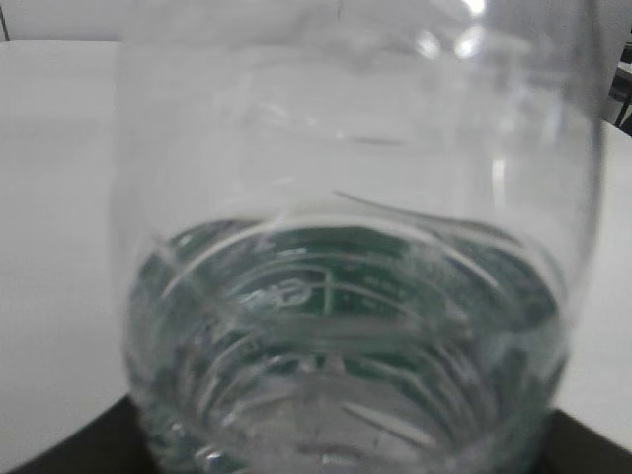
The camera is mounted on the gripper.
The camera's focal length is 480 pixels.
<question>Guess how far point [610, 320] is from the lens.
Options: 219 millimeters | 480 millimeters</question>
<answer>219 millimeters</answer>
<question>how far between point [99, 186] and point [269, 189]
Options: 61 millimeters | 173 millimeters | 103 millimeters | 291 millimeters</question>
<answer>103 millimeters</answer>
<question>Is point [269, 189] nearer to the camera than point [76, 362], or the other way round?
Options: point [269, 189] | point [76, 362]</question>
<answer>point [76, 362]</answer>
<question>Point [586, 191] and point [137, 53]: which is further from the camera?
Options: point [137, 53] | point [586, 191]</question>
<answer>point [137, 53]</answer>
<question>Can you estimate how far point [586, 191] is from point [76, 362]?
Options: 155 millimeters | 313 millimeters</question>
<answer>313 millimeters</answer>
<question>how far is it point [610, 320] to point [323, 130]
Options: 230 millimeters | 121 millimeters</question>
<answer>230 millimeters</answer>
